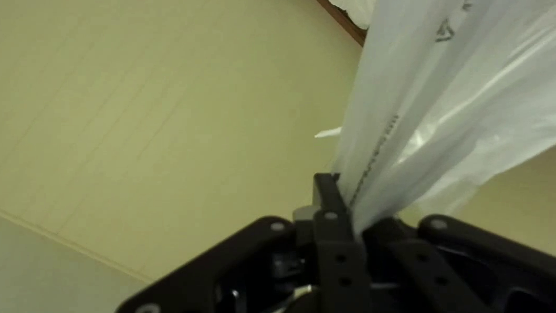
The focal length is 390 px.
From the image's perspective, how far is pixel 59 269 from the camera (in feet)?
4.467

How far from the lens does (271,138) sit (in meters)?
1.759

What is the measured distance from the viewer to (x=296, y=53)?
174.3cm

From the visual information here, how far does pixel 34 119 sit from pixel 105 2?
1.628 ft

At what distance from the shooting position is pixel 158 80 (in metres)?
1.518

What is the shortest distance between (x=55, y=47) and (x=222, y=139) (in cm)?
71.4

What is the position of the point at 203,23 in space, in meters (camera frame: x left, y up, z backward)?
(0.305, 0.545, -1.556)

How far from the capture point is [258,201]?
1.778 metres

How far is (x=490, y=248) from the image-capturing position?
0.109 metres

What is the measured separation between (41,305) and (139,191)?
51.6 cm

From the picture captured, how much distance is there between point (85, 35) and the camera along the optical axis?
1.378m

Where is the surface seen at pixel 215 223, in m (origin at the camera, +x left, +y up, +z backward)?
(0.279, -0.298, -1.712)

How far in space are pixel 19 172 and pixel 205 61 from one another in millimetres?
803

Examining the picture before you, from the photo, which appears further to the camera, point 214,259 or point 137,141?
point 137,141

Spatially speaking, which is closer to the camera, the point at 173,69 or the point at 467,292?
the point at 467,292

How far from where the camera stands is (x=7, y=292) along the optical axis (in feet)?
3.820

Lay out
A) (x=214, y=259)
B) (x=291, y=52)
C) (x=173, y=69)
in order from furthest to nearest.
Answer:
(x=291, y=52)
(x=173, y=69)
(x=214, y=259)

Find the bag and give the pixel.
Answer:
(430, 90)
